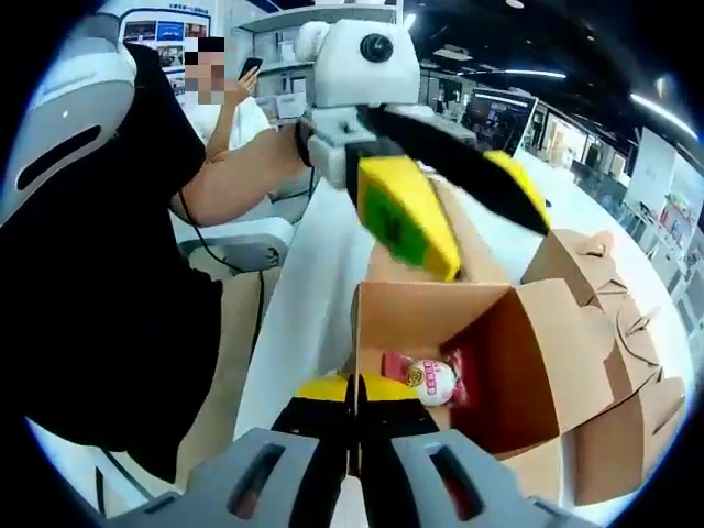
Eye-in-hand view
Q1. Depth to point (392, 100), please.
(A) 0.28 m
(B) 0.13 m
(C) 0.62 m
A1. B

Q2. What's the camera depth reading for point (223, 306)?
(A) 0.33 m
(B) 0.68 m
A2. A

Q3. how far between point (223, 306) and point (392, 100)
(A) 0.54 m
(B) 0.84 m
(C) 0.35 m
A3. C

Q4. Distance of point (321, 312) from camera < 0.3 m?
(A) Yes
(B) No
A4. A

